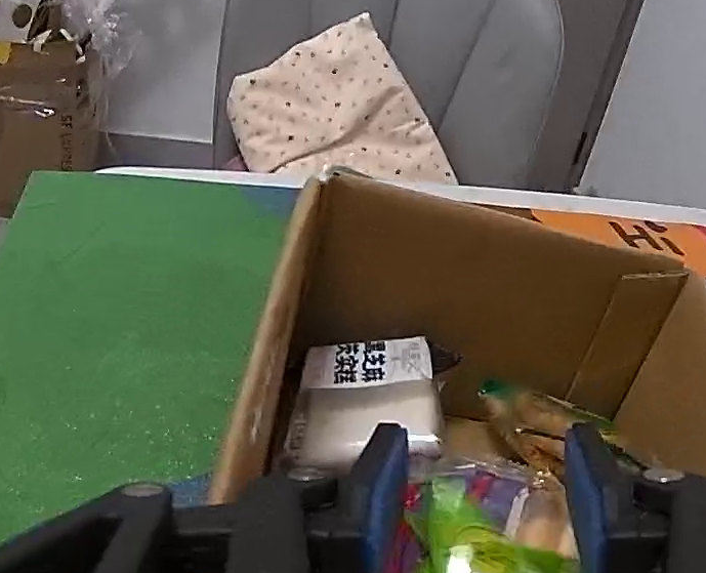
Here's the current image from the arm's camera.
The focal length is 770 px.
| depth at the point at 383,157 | 40 inches |
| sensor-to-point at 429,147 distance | 40 inches |
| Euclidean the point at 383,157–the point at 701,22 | 44 inches |
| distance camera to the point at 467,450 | 12 inches |
